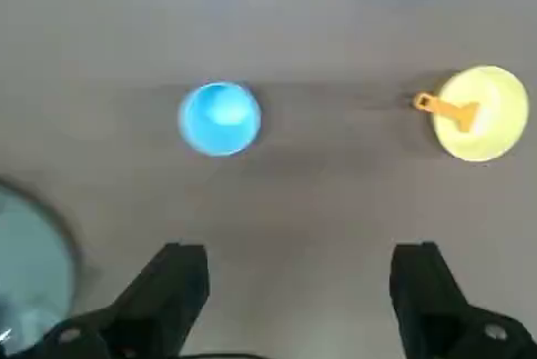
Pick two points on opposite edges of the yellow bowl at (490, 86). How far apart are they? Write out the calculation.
Actual size ~ 11.9 cm
Opposite edges: (480, 67), (480, 161)
Apparent size = 161 - 67 = 94 px
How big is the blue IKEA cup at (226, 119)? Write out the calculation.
Actual size ~ 8.4 cm
Opposite edges: (179, 119), (260, 119)
Apparent size = 260 - 179 = 81 px
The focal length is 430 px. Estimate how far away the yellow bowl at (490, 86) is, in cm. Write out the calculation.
Distance from the camera = focal length * actual size / apparent size = 430 * 11.9 / 94 = 54.4 cm
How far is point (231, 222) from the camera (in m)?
0.56
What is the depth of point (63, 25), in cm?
47.3
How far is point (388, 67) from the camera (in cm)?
53.6
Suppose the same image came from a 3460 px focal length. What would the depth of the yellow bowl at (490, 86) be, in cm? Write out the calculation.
Distance from the camera = focal length * actual size / apparent size = 3460 * 11.9 / 94 = 438.0 cm
